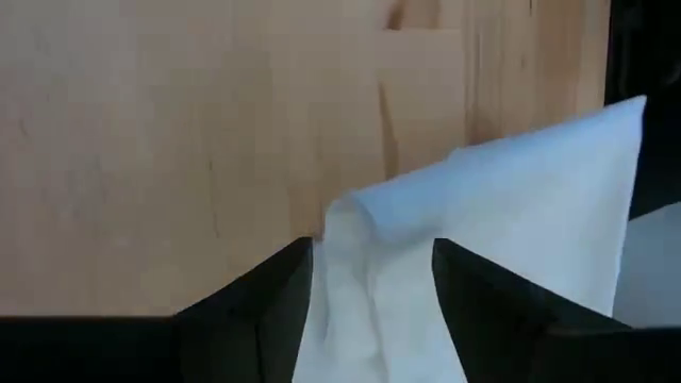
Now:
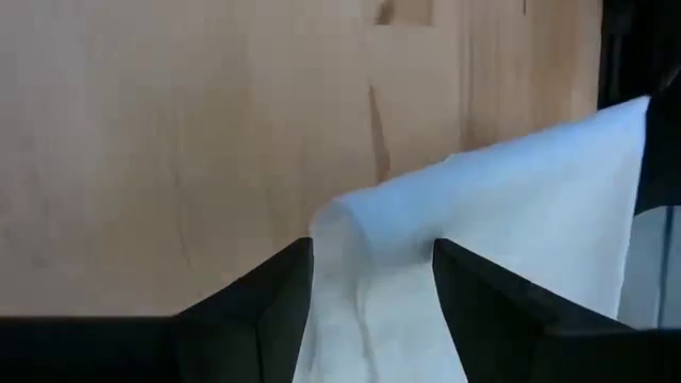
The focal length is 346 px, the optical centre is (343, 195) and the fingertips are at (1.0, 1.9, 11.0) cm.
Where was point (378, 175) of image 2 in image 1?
[387, 165]
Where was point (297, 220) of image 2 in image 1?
[314, 206]
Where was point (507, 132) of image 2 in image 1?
[512, 124]
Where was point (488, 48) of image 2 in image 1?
[494, 46]
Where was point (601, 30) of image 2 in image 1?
[609, 25]
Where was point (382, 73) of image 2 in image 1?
[390, 70]
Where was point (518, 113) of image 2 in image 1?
[524, 106]
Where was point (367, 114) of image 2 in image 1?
[377, 108]
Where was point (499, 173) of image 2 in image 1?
[497, 171]
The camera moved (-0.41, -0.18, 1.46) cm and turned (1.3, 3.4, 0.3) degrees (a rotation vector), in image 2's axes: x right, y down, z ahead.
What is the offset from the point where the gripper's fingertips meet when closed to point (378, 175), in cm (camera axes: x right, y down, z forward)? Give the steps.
Same point in image 1: (387, 165)
Lens distortion: small
Without the rotation = (387, 165) rotated by (-1.3, -3.4, -0.3) degrees = (366, 173)
Parallax in x = 366 - 378 = -12 px
Pixels from centre = 366 - 343 = 23 px
Depth = (focal length * move right - pixels from centre * move ahead) / parallax = (346 * (-0.41) - 23 * 1.46) / (-12) = (-141.86 - 33.58) / (-12) = -175.44 / (-12) = 14.6 cm
Right of the camera = (x - centre x) * depth / focal length = (378 - 343) * 14.6 / 346 = 1.5 cm
Down from the camera = (y - centre y) * depth / focal length = (175 - 195) * 14.6 / 346 = -0.8 cm
Offset = (right, down, depth) - fingertips = (1.5, -0.8, 14.6) - (1.0, 1.9, 11.0) = (0.5, -2.7, 3.6) cm
Between the fingers? no
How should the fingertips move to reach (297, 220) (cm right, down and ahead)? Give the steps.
Same point in image 1: (314, 206)
Lens distortion: small
Without the rotation = (314, 206) rotated by (-1.3, -3.4, -0.3) degrees = (293, 214)
Parallax in y = 214 - 220 = -6 px, too small to triangulate
Depth by eye ≈ 13.8 cm
Right of the camera = (x - centre x) * depth / focal length = (297 - 343) * 13.8 / 346 = -1.8 cm
Down from the camera = (y - centre y) * depth / focal length = (220 - 195) * 13.8 / 346 = 1.0 cm
Offset = (right, down, depth) - fingertips = (-1.8, 1.0, 13.8) - (1.0, 1.9, 11.0) = (-2.8, -0.9, 2.8) cm
Between the fingers? no
